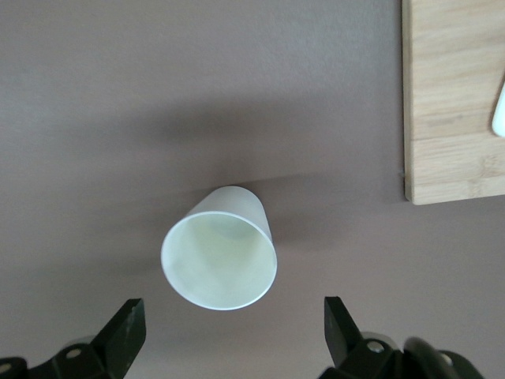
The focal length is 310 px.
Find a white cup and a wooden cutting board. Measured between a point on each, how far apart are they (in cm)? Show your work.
White cup: at (218, 253), depth ≈ 25.6 cm
Wooden cutting board: at (453, 37), depth ≈ 20.9 cm
Offset across the image ≈ 23.0 cm
Depth offset = 25.6 − 20.9 = 4.7 cm
Straight-line distance = √(offset across the image² + depth offset²) = √(23.0² + 4.7²) = 23.5 cm
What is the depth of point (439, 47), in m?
0.21
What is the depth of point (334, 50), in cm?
22.9
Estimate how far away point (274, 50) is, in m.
0.23
